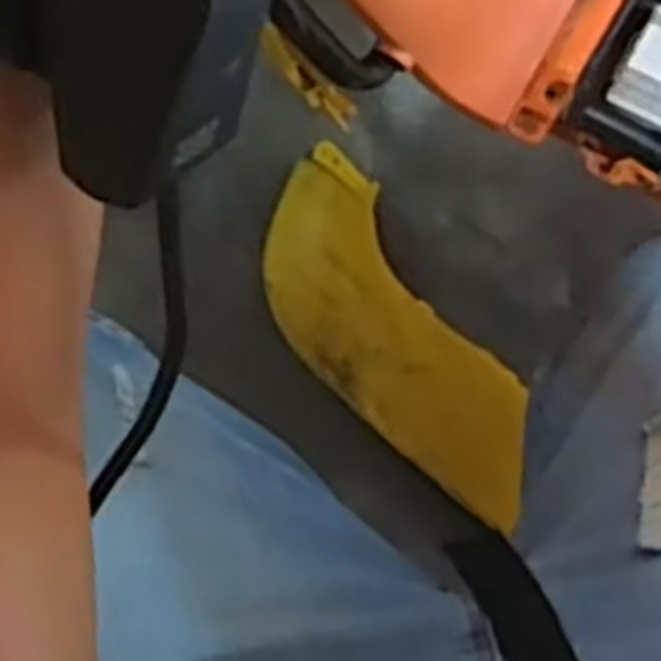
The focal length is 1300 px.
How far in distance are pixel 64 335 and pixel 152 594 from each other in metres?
0.34

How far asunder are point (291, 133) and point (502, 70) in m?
0.29

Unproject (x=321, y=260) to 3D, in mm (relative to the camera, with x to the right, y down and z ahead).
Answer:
(-6, -51, 949)

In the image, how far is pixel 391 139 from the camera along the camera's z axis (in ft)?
3.34

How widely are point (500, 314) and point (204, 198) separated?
23.9 centimetres

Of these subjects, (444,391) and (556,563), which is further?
(444,391)

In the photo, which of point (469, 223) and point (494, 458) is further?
point (469, 223)

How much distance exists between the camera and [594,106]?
78.1cm

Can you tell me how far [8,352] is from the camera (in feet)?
0.92

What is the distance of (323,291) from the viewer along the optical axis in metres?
0.95

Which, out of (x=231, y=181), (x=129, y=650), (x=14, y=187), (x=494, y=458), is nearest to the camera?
(x=14, y=187)

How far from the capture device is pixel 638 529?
0.64m

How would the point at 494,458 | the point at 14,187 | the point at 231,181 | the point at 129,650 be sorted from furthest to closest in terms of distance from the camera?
the point at 231,181, the point at 494,458, the point at 129,650, the point at 14,187

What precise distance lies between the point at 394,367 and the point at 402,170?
18.0cm

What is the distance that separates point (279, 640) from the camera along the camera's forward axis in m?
0.60

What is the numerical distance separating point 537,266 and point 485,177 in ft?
0.28

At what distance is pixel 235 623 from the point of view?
61.0 cm

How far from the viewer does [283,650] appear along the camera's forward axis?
23.72 inches

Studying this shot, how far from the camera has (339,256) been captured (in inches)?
37.30

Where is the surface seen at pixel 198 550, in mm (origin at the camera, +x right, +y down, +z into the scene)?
(-64, 107, 638)

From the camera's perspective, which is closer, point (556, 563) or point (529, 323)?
point (556, 563)

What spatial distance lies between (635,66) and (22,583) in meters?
0.59

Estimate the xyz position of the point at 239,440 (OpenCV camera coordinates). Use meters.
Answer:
(-0.049, 0.060, 0.710)
